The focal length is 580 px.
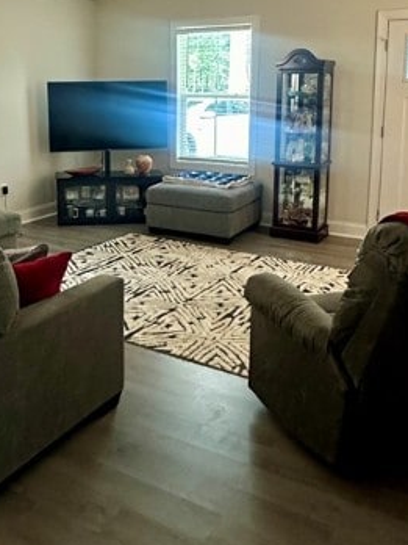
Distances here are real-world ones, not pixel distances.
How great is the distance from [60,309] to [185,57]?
4414 mm

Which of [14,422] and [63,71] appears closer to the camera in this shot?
[14,422]

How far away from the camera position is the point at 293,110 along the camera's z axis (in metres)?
5.22

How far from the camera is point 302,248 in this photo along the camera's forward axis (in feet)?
17.2

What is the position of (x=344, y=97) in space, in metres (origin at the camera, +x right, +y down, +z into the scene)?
(1.28, -1.61, 5.19)

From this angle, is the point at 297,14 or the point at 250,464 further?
the point at 297,14

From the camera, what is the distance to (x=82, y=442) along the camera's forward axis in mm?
2528

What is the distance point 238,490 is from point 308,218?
11.3ft

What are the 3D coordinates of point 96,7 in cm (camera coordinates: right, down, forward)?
(-125, -309, 623)

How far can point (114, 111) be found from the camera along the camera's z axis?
579 centimetres

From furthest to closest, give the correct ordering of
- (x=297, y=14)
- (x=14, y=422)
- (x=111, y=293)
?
(x=297, y=14), (x=111, y=293), (x=14, y=422)

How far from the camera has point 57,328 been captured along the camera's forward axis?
2.27 metres

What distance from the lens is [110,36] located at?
6.25m

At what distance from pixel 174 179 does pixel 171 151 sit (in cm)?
81

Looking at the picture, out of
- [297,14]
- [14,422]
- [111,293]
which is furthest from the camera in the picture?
[297,14]

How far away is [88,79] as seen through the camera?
6.45 m

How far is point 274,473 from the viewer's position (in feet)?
7.90

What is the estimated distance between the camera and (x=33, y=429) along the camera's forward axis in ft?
7.48

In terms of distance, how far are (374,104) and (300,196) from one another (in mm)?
1050

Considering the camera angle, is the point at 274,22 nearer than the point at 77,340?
No

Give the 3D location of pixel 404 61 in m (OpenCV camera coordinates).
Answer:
(1.72, -1.82, 4.88)

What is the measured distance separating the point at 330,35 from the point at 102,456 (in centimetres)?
425

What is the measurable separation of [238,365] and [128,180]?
3.10 m
